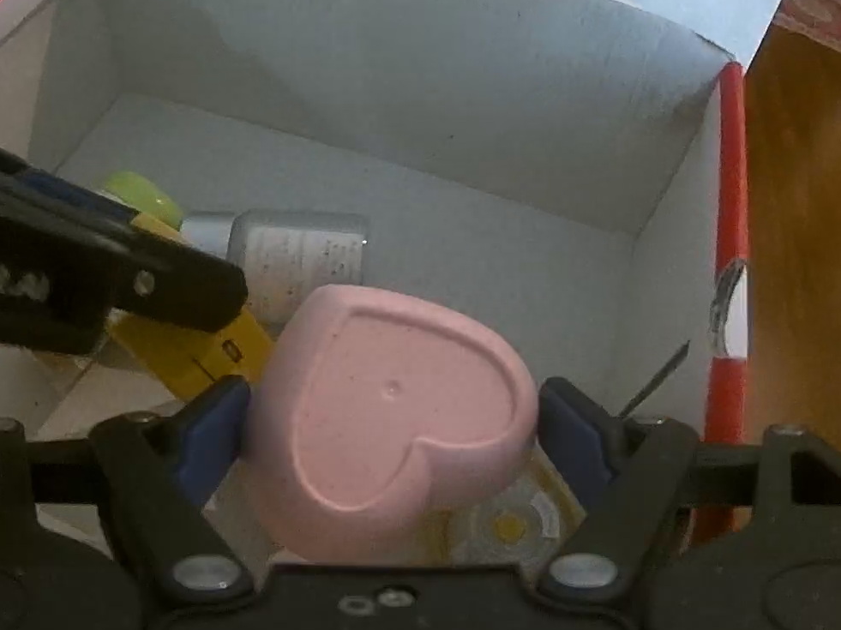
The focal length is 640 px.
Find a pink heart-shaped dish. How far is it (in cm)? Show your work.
Location: (399, 405)
Edge pixels: (261, 376), (497, 494)
Size in pixels = sqrt((497 - 261)^2 + (494 - 376)^2) = 264 px
Physical size ≈ 5.3 cm
Depth = focal length * physical size / size in pixels = 640 * 5.3 / 264 = 12.8 cm
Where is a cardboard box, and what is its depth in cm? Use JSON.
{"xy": [411, 41], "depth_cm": 24.1}
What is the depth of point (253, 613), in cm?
5.1
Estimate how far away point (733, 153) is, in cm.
16.7
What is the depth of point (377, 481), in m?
0.111
